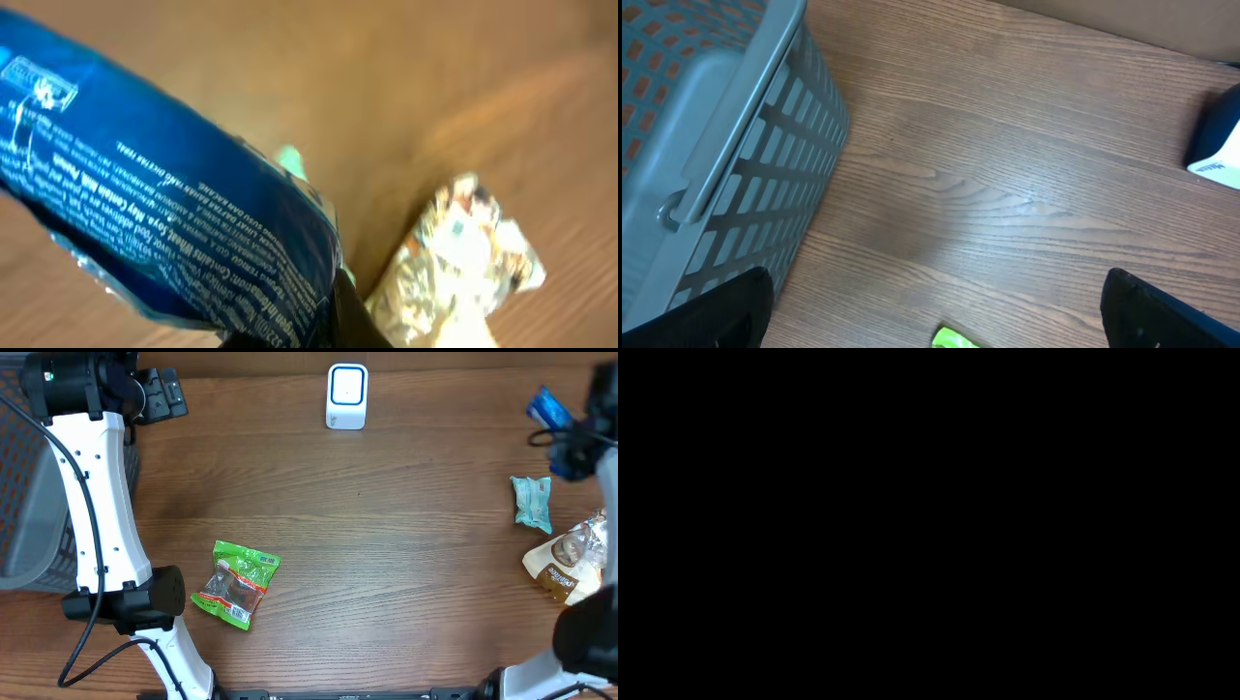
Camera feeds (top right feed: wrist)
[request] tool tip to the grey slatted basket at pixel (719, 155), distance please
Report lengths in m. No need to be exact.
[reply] approximately 0.12 metres
